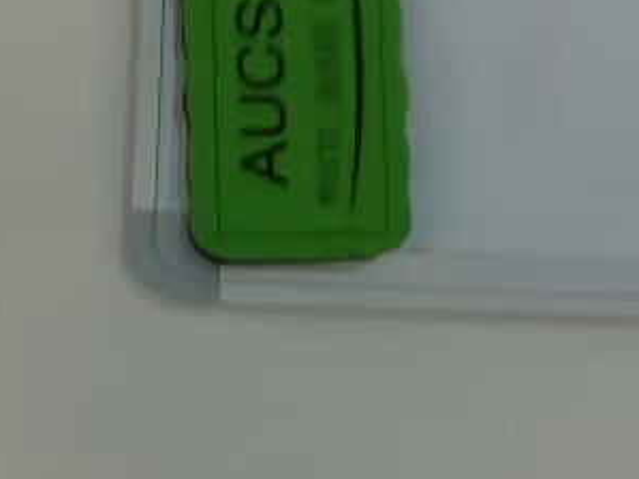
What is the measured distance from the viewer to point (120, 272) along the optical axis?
0.345 metres

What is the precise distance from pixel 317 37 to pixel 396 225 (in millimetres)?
52

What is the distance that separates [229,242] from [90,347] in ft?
0.166

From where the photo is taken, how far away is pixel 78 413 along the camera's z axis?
34.0 centimetres

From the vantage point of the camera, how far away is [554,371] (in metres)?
0.360

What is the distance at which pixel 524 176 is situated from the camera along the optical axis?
364mm

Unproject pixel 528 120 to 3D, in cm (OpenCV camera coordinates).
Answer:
(5.8, -3.3, 36.6)

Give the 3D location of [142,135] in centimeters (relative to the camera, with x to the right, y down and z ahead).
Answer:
(-4.8, -2.8, 34.7)

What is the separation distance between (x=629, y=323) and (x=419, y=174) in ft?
0.233

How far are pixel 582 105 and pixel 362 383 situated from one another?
99 millimetres

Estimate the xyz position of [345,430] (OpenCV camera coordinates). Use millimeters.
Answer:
(7, 52, 350)

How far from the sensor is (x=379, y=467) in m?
0.351

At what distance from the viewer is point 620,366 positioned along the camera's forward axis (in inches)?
14.27

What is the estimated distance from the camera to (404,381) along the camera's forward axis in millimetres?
353

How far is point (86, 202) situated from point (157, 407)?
58mm

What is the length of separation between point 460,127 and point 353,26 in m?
0.046

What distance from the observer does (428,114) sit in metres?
0.362

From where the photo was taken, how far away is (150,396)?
1.126ft
